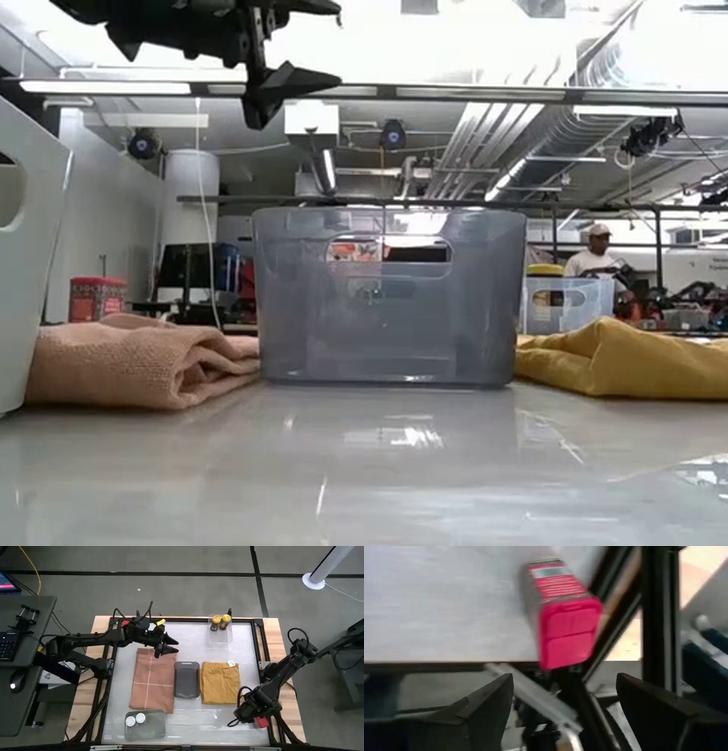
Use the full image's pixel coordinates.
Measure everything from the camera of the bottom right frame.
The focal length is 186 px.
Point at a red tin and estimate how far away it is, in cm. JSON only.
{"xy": [560, 609], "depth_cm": 13.3}
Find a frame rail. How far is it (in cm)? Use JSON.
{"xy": [659, 613], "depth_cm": 15.1}
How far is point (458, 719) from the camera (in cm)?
5.7
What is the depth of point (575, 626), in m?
0.145
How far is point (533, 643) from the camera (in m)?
0.262
